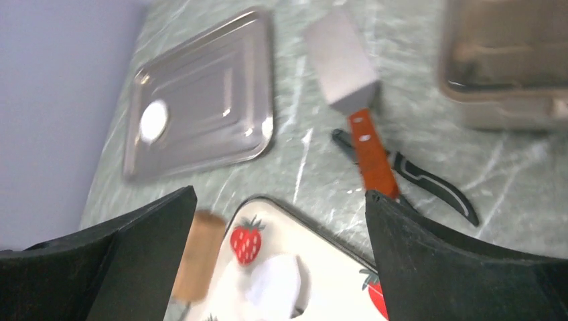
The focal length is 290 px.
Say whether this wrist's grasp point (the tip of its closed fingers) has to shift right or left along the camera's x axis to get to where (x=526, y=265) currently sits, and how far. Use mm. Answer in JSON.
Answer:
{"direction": "right", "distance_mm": 45}

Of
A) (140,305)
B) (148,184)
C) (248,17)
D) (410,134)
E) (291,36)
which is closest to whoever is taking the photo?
(140,305)

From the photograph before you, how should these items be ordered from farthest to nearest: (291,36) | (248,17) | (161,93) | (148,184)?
(161,93)
(148,184)
(248,17)
(291,36)

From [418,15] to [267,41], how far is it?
0.708 feet

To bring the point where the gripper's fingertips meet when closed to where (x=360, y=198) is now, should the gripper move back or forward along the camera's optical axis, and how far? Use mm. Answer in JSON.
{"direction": "forward", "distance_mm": 177}

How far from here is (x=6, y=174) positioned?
536 mm

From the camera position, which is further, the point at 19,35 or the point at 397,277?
the point at 19,35

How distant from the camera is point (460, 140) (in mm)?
289

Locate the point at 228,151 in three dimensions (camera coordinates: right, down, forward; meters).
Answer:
(-0.092, -0.012, 0.442)

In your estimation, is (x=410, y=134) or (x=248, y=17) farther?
(x=248, y=17)

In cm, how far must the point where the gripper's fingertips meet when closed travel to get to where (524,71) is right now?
16.2

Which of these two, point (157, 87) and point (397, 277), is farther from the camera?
point (157, 87)

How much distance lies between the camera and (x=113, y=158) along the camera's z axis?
0.602 metres

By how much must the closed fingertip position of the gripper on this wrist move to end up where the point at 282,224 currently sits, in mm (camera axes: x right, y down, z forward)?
(-3, 64, 217)

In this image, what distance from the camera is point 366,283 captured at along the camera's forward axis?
0.301 m

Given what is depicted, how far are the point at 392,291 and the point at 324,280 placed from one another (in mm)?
231

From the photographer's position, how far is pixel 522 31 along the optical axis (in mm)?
144

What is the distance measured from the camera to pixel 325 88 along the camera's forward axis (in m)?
0.380

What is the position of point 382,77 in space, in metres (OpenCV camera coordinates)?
(0.111, -0.097, 0.345)

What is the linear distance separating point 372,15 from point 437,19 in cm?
8.0

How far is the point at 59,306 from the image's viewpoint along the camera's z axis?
6.4 centimetres

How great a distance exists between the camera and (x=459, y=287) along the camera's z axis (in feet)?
0.215

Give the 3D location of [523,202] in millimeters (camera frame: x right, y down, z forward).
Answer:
(206, 38, 253)

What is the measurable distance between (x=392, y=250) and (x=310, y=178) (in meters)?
0.256

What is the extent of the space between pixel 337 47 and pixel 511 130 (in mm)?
220

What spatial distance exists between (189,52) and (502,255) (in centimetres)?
58.2

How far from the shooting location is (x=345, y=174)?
341 mm
